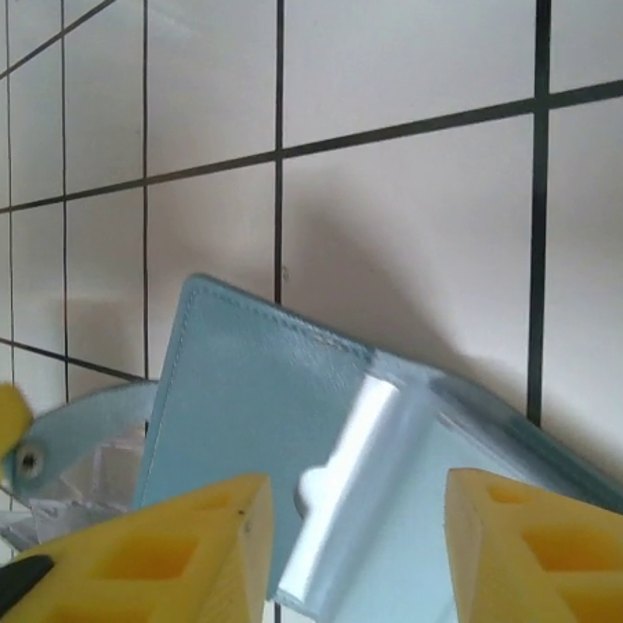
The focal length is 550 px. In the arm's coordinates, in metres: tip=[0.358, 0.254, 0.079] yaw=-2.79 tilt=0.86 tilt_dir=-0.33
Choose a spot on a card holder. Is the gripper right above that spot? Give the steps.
Card holder: pixel (250, 416)
Where the gripper would land: (518, 436)
Offset right in the picture ≈ -0.070 m
Offset up in the picture ≈ 0.002 m
Picture right, in the arm's axes = (cos(yaw), sin(yaw)) = (cos(-2.79), sin(-2.79)) = (-0.939, -0.344)
Picture up, in the arm's axes = (-sin(yaw), cos(yaw)) = (0.344, -0.939)
Move = offset right · picture right + offset up · picture up = -0.070 · (-0.939, -0.344) + 0.002 · (0.344, -0.939) = (0.066, 0.022) m
Target = tip + move = (0.358, 0.254) + (0.066, 0.022) = (0.424, 0.276) m
Length of the move = √(0.066² + 0.022²) = 0.070 m
Lined up (within 0.02 m)? 0.070 ≥ 0.02, so no
